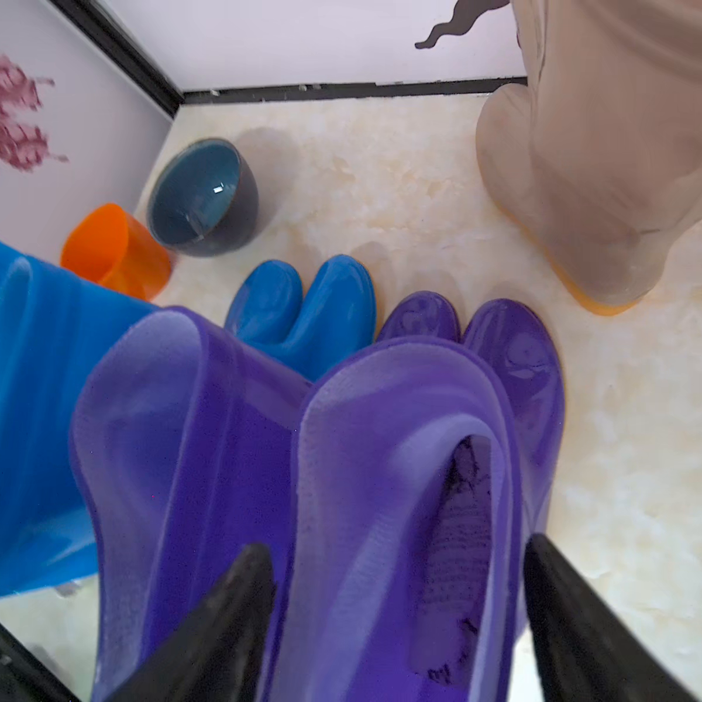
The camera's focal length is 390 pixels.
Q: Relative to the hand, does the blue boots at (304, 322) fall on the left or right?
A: Left
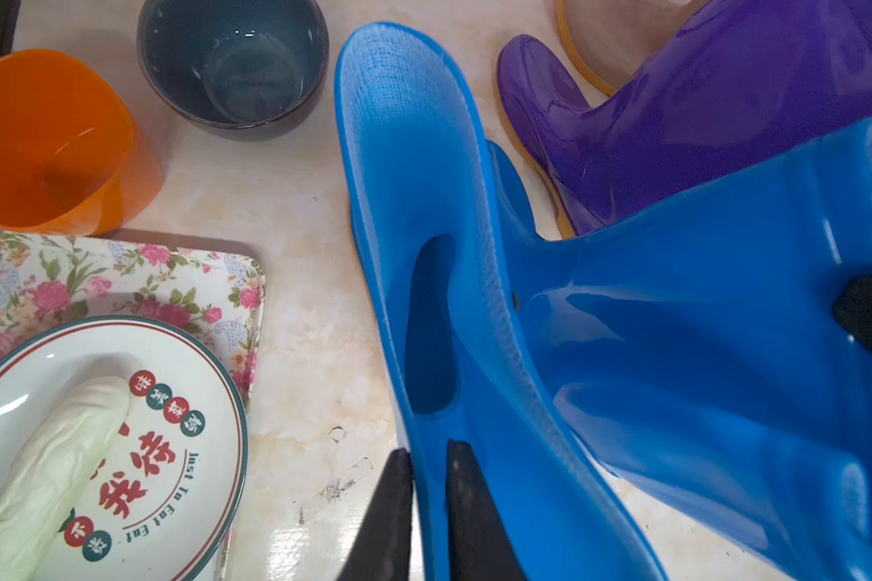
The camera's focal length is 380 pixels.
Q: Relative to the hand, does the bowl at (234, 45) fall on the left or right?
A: Left
